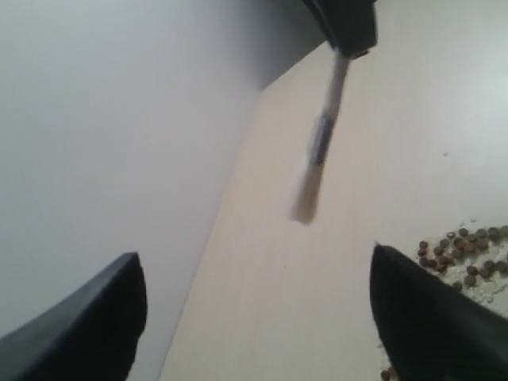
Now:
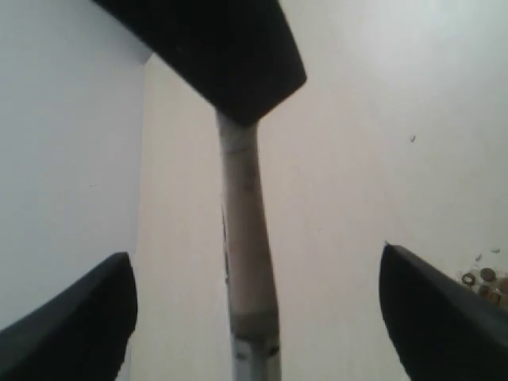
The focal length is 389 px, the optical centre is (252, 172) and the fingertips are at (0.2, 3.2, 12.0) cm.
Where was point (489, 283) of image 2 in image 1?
[463, 237]
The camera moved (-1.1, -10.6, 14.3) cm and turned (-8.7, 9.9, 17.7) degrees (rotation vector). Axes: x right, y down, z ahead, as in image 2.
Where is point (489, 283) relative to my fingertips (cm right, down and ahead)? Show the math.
Same point in image 1: (463, 237)
Lens distortion: small
Without the rotation = (463, 237) rotated by (8.7, -9.9, -17.7) degrees = (383, 123)
Disparity in y = 123 - 283 = -160 px
Pixels from centre = 123 - 172 = -49 px
Depth = (focal length * move down - pixels from centre * move ahead) / disparity = (389 * (-10.6) - (-49) * 14.3) / (-160) = (-4123.4 - (-700.7)) / (-160) = -3422.7 / (-160) = 21.4 cm
Right of the camera ≈ 12.8 cm
Down from the camera ≈ 6.0 cm
Offset = (right, down, depth) - fingertips = (12.8, 6.0, 21.4) - (0.2, 3.2, 12.0) = (12.6, 2.8, 9.4) cm
Would the fingertips close on that exact spot? no
